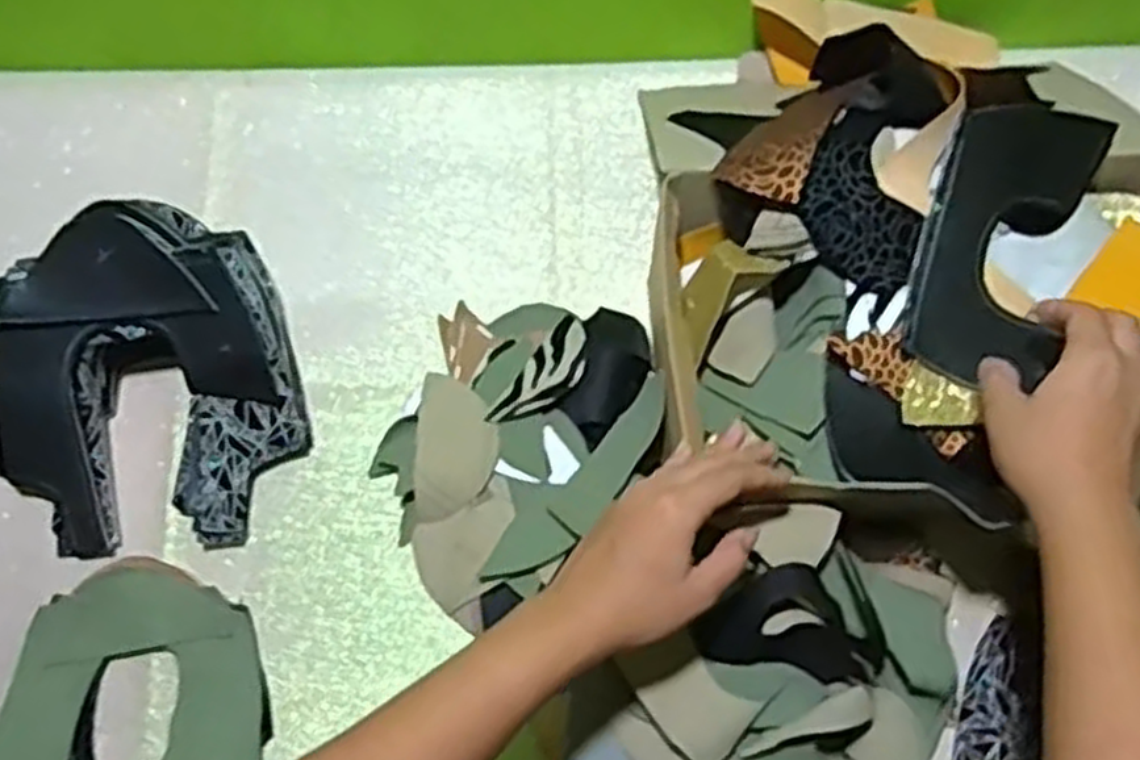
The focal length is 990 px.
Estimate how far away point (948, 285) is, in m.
0.572
